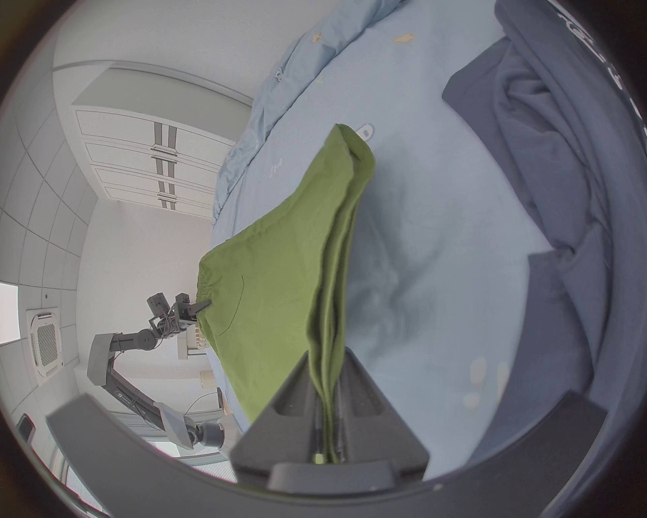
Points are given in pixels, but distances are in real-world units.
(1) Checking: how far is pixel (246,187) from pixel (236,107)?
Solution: ~126.2 centimeters
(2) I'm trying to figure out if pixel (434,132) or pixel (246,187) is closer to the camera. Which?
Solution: pixel (434,132)
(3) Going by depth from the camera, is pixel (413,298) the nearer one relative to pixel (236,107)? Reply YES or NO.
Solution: YES
